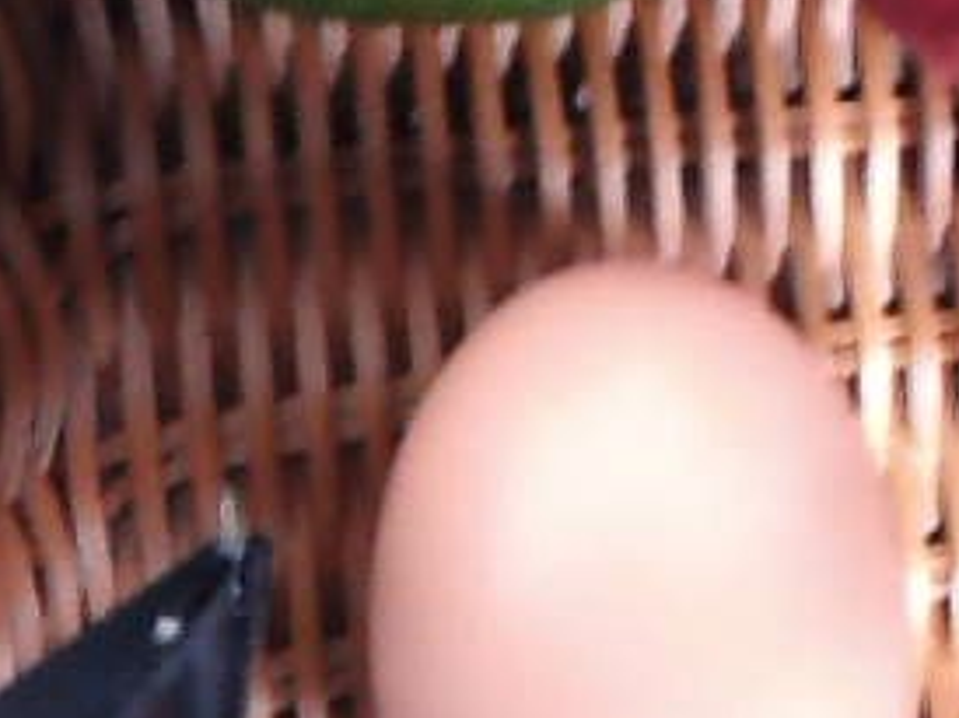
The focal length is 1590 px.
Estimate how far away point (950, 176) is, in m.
0.153
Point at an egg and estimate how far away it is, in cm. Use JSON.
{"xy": [645, 667], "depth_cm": 11.2}
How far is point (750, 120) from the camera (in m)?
0.150
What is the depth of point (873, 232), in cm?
15.2
